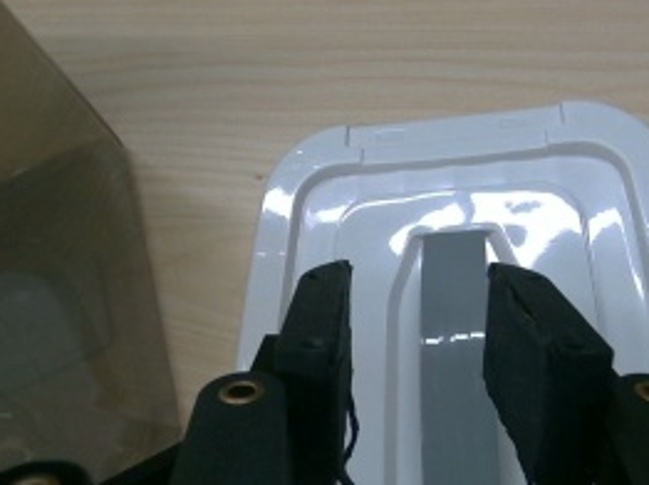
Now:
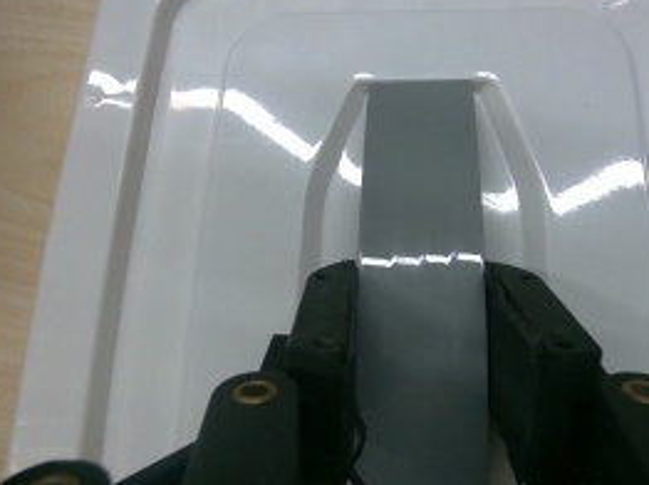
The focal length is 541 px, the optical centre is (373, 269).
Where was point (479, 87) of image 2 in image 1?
[488, 234]
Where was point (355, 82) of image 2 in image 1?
[414, 235]
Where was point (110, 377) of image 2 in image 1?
hidden
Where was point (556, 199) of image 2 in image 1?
hidden
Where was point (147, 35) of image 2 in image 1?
[291, 213]
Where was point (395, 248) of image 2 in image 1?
[440, 331]
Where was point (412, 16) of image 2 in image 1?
[447, 191]
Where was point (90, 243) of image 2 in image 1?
hidden
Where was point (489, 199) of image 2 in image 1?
hidden
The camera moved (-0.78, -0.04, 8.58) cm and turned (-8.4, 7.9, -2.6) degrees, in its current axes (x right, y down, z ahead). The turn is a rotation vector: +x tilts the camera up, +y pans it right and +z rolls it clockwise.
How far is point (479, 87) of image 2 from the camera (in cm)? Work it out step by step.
In image 1: (488, 234)
Lens distortion: small
With the camera's turn undone = (488, 234) rotated by (8.4, -7.9, 2.6) degrees = (416, 158)
Parallax in y = 158 - 87 = 71 px
Pixels from centre = 158 - 269 = -111 px
Depth = (focal length * move down - pixels from centre * move ahead) / parallax = (541 * (-0.04) - (-111) * 8.58) / 71 = (-21.64 - (-952.38)) / 71 = 930.74 / 71 = 13.1 cm
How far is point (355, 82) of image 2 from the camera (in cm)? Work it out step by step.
In image 1: (414, 235)
Lens distortion: small
With the camera's turn undone = (414, 235) rotated by (8.4, -7.9, 2.6) degrees = (343, 154)
Parallax in y = 154 - 82 = 72 px
Pixels from centre = 154 - 269 = -115 px
Depth = (focal length * move down - pixels from centre * move ahead) / parallax = (541 * (-0.04) - (-115) * 8.58) / 72 = (-21.64 - (-986.7)) / 72 = 965.06 / 72 = 13.4 cm
